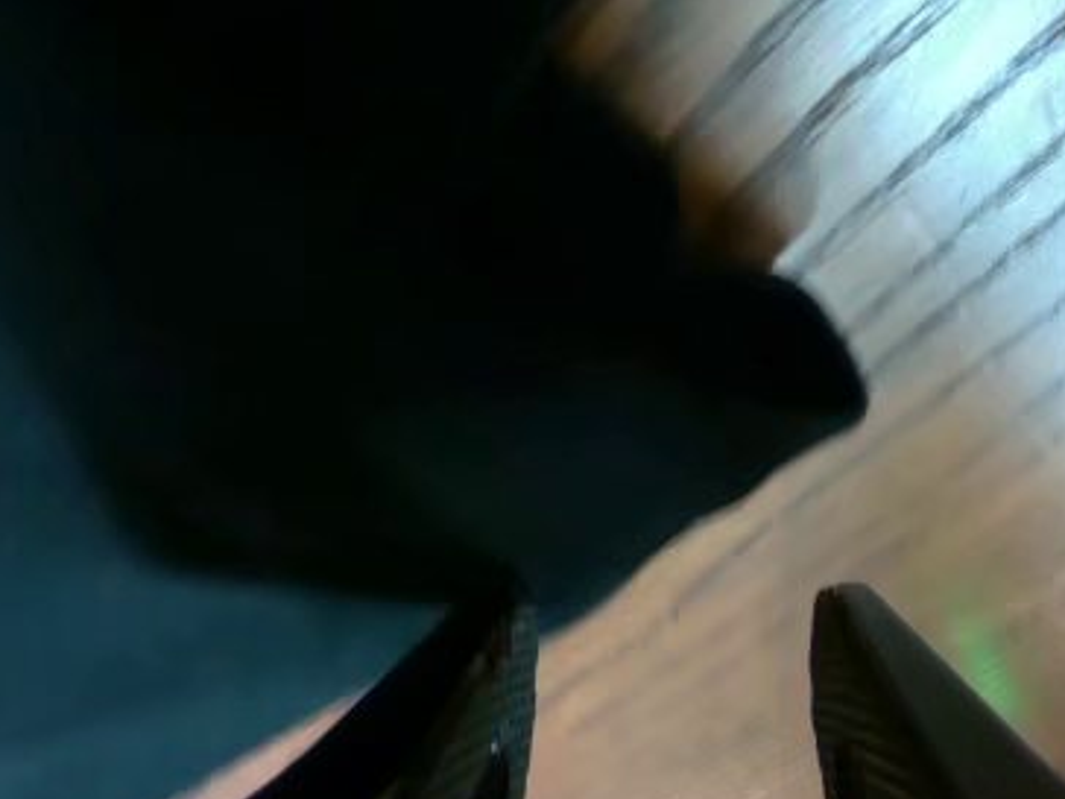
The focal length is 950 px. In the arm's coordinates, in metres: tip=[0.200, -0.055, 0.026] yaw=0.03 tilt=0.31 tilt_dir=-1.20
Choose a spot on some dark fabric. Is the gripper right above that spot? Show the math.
Dark fabric: pixel (253, 346)
Spot straight below the gripper: (643, 397)
Error right in the image ≈ -0.044 m
Error up in the image ≈ 0.013 m
Image right, in the arm's axes = (cos(yaw), sin(yaw)) = (cos(0.03), sin(0.03)) = (1.000, 0.030)
Image up, in the arm's axes = (-sin(yaw), cos(yaw)) = (-0.030, 1.000)
Move = error right × image right + error up × image up = -0.044 × (1.000, 0.030) + 0.013 × (-0.030, 1.000) = (-0.044, 0.012) m
Target = tip + move = (0.200, -0.055) + (-0.044, 0.012) = (0.156, -0.043) m
Distance to move = √((-0.044)² + 0.012²) = 0.046 m
Lined up (within 0.02 m)? 0.046 ≥ 0.02, so no
